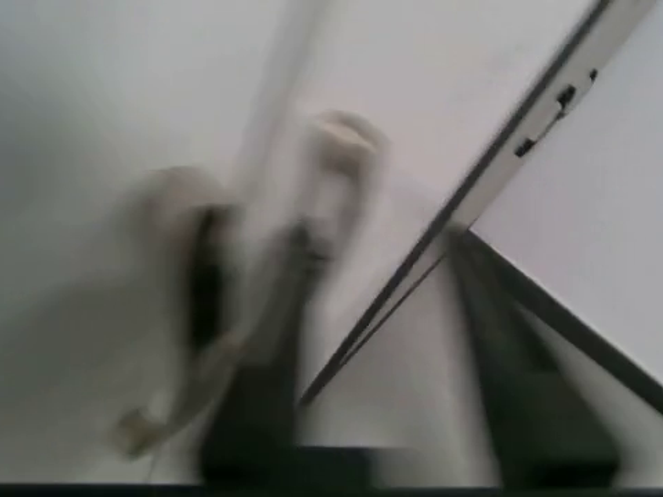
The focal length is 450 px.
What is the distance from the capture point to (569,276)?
943 mm

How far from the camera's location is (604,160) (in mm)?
765

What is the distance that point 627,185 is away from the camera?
756 mm

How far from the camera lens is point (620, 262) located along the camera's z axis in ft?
2.719

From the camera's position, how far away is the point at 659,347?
32.50 inches

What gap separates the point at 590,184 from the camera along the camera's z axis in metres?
0.795

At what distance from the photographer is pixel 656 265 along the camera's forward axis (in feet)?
2.589
